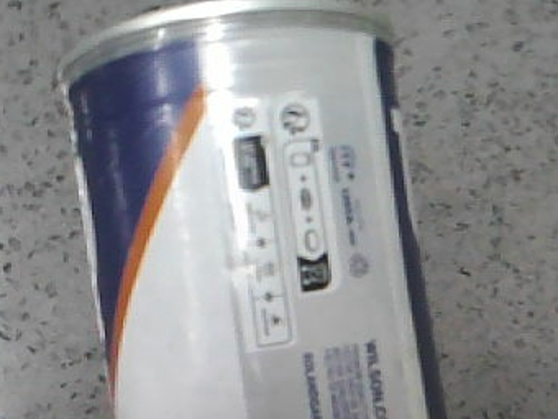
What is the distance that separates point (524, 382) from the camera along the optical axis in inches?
9.22

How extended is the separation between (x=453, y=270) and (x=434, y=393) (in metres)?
0.075

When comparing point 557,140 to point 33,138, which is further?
point 557,140

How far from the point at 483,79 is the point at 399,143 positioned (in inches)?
3.28

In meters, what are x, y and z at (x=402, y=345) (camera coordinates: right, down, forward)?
(0.025, 0.027, 0.160)

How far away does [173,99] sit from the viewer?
15.5 centimetres

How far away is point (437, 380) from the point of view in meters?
0.168

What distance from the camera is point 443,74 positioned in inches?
9.50

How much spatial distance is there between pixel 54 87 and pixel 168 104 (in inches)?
2.95

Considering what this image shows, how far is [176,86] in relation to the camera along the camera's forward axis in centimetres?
15.5

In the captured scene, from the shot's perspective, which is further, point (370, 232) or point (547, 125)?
point (547, 125)

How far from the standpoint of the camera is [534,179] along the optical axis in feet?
0.797

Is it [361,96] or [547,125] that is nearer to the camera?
[361,96]

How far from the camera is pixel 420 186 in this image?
23.5 cm

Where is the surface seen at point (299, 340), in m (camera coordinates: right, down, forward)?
(0.004, 0.025, 0.150)

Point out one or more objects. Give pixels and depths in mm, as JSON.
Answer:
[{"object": "can", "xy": [283, 373], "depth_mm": 149}]

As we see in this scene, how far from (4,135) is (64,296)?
0.147ft

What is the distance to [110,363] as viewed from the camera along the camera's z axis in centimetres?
16.6
